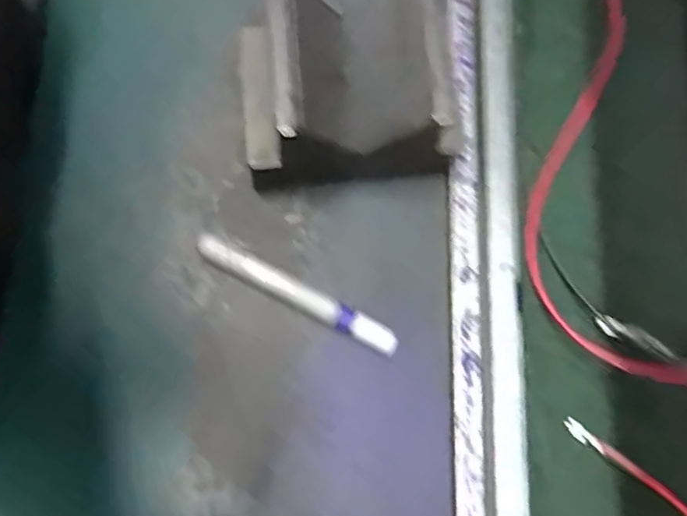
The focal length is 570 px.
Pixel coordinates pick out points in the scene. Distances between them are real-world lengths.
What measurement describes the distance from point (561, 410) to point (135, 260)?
0.975 feet

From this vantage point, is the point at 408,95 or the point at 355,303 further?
the point at 355,303

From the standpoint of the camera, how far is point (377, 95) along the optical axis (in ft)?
1.202

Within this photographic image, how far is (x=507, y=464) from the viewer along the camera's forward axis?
1.187ft

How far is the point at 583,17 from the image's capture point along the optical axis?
46.2cm

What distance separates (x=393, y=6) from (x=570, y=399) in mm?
272

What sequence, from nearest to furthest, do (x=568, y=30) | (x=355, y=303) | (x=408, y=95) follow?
1. (x=408, y=95)
2. (x=355, y=303)
3. (x=568, y=30)

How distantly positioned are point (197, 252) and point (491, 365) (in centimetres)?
20.8

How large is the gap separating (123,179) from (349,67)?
0.567 feet

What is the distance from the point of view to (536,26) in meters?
0.459

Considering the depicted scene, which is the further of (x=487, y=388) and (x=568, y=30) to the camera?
(x=568, y=30)

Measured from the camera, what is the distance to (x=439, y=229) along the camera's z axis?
1.338 ft

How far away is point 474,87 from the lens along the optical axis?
439 mm

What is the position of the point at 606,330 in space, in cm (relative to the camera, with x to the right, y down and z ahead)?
(16.7, 4.8, 38.4)

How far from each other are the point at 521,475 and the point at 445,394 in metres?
0.068

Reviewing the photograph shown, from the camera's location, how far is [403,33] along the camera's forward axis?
0.364 meters

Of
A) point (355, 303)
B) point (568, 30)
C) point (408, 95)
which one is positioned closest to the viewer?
point (408, 95)

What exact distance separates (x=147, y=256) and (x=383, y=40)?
0.676 ft

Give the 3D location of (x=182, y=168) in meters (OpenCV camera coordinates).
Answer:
(-0.115, -0.062, 0.401)

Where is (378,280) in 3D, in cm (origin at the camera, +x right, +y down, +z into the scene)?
(2.3, 1.6, 39.7)

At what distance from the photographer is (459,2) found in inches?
18.02

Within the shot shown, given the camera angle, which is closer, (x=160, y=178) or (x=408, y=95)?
(x=408, y=95)

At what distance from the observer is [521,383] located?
1.234 ft
